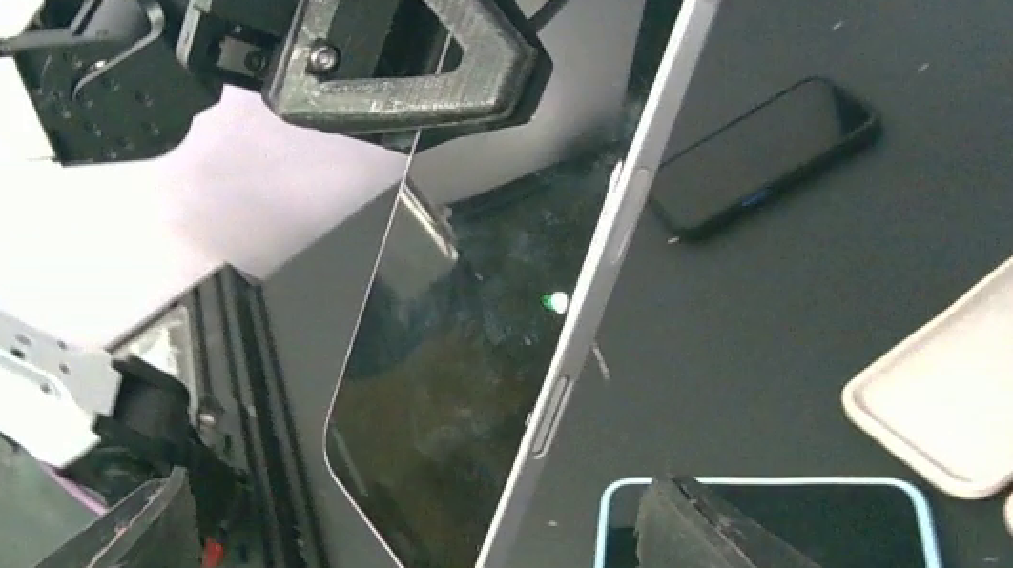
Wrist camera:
Q1. Estimate the actual length of the dark phone near (811,124). Use centimetres. Round it. Number only.
A1. 15

